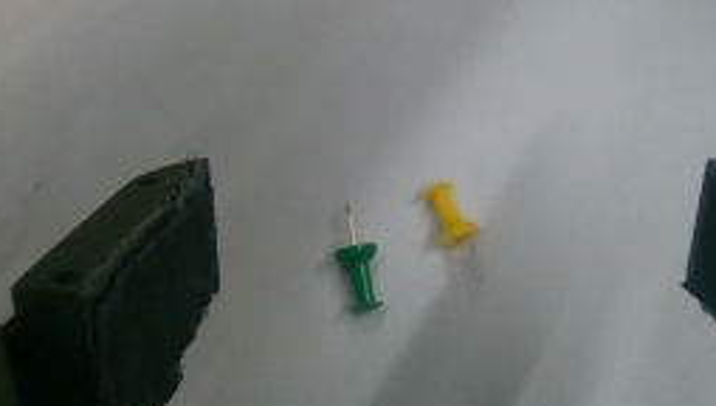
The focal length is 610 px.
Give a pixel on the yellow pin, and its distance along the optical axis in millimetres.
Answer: x=452, y=221, 134 millimetres
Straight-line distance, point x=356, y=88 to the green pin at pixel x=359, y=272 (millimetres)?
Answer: 47
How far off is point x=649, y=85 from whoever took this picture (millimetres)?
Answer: 158
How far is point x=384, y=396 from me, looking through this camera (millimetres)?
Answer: 124
